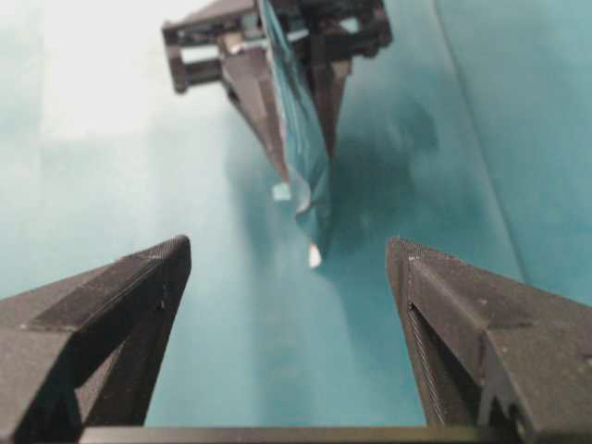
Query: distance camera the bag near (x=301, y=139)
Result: I'd say 25.5 centimeters.
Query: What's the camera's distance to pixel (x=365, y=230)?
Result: Close to 42.1 centimeters.
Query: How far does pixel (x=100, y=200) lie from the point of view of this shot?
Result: Somewhere near 44.6 centimeters.
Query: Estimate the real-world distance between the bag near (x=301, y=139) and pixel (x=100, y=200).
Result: Just about 24.2 centimeters.
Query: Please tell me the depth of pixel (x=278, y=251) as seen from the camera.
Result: Somewhere near 42.0 centimeters.
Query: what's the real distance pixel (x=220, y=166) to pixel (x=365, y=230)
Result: Somewhere around 11.9 centimeters.
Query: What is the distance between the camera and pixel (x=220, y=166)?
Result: Close to 44.9 centimeters.
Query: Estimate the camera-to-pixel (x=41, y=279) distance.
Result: About 42.7 centimeters from the camera.
